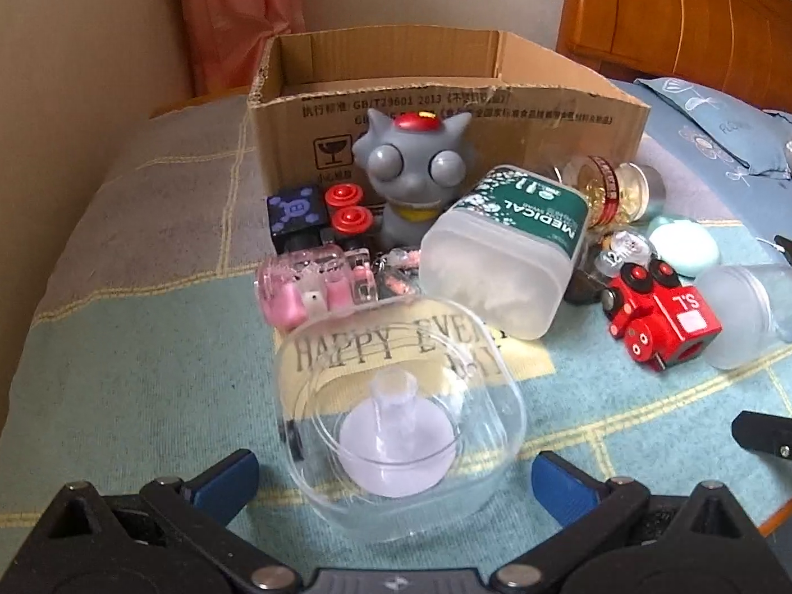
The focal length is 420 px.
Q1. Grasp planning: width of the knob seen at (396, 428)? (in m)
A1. 0.044 m

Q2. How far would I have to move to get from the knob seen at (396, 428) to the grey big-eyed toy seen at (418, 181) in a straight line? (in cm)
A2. 10.8 cm

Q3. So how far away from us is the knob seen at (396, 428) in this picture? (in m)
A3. 0.160 m

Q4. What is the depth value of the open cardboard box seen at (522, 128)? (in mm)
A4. 209 mm

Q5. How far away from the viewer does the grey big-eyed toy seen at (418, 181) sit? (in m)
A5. 0.177 m

